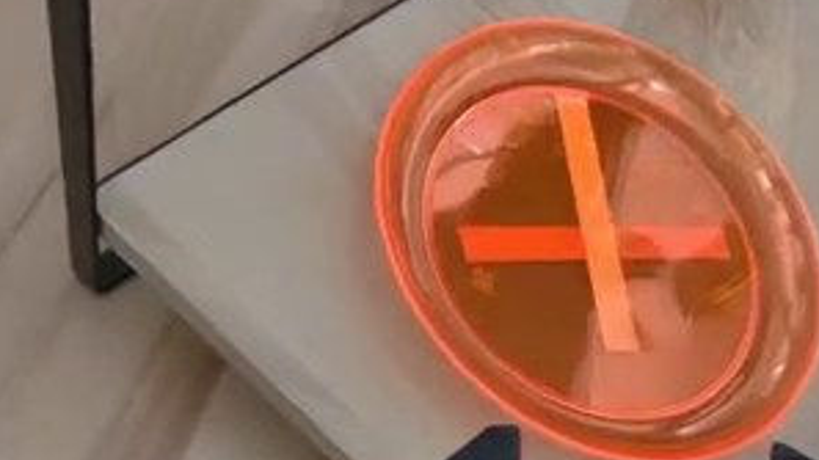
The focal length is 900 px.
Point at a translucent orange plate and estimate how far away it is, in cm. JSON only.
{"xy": [602, 241], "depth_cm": 29.2}
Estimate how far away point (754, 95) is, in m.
0.430
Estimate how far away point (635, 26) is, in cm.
41.5
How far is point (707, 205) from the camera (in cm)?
31.4
